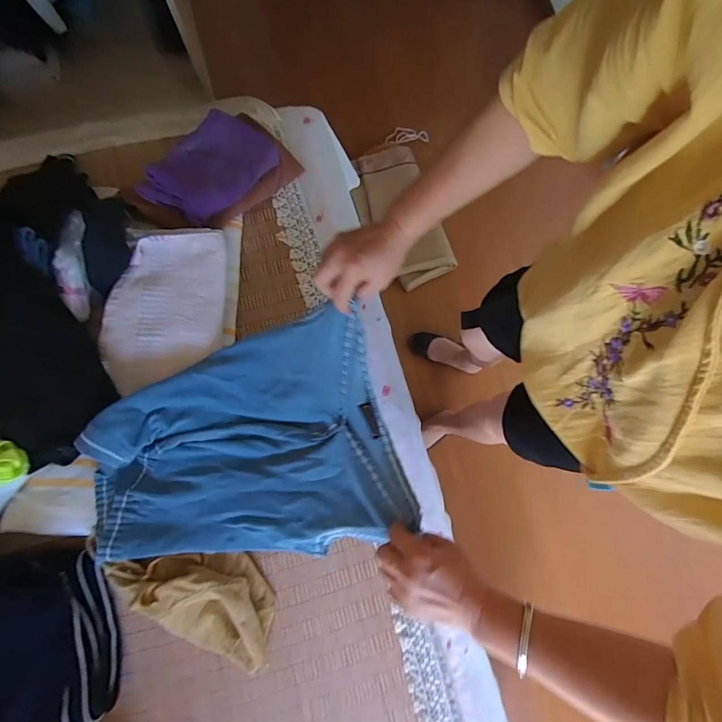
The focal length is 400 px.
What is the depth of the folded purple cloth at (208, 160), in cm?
69.1
